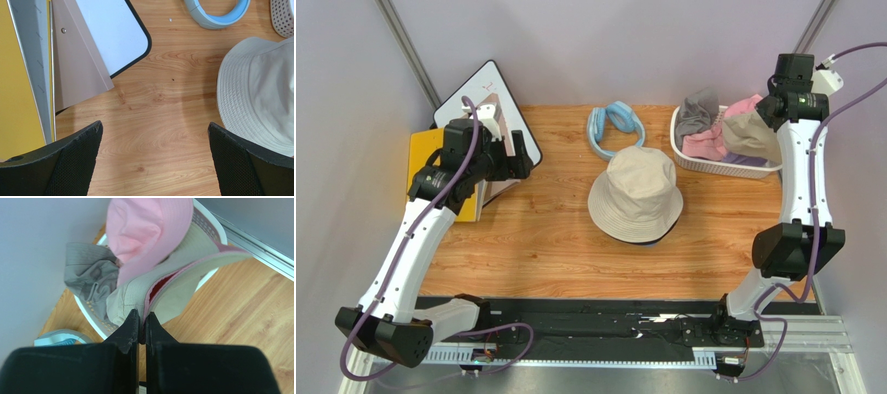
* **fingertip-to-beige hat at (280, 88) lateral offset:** right: 19.2 centimeters
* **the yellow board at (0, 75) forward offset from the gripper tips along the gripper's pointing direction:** 10.0 centimeters
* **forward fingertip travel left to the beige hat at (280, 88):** 11.4 centimeters
